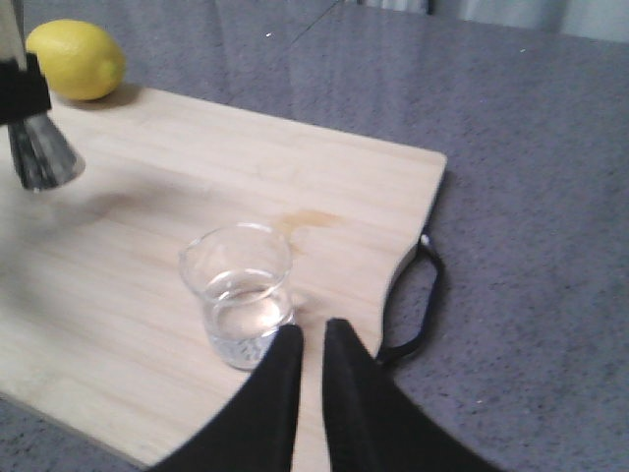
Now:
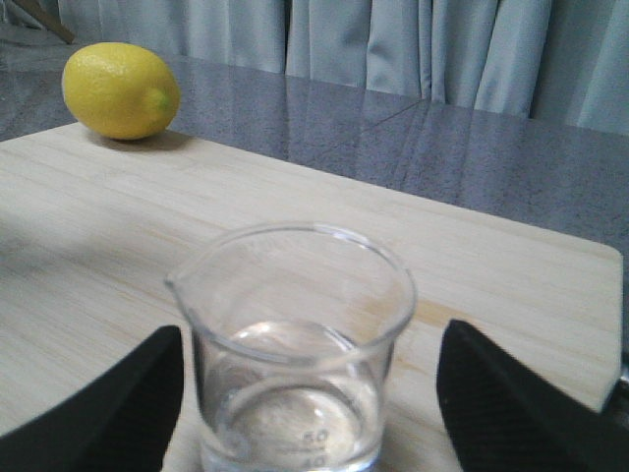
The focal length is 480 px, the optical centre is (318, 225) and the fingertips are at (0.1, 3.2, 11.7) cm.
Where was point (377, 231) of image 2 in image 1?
[289, 161]
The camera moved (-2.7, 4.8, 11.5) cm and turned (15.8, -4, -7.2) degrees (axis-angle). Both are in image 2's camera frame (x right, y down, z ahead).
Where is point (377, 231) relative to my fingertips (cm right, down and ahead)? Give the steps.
In image 1: (289, 161)
Lens distortion: small
Corrected for the turn = (289, 161) rotated by (-15.8, 4, 7.2) degrees = (323, 293)
Shift in y = 293 - 231 = 62 px
Pixels from centre = 293 - 225 = 68 px
Depth = (focal length * move down - pixels from centre * move ahead) / shift = (480 * 4.8 - 68 * 11.5) / 62 = (2304 - 782) / 62 = 1522 / 62 = 24.5 cm
Right of the camera = (x - centre x) * depth / focal length = (377 - 318) * 24.5 / 480 = 3.0 cm
Down from the camera = (y - centre y) * depth / focal length = (231 - 225) * 24.5 / 480 = 0.3 cm
From the fingertips = (right, down, depth) - fingertips = (3.0, 0.3, 24.5) - (0.1, 3.2, 11.7) = (2.9, -2.9, 12.8) cm
Between the fingers? no
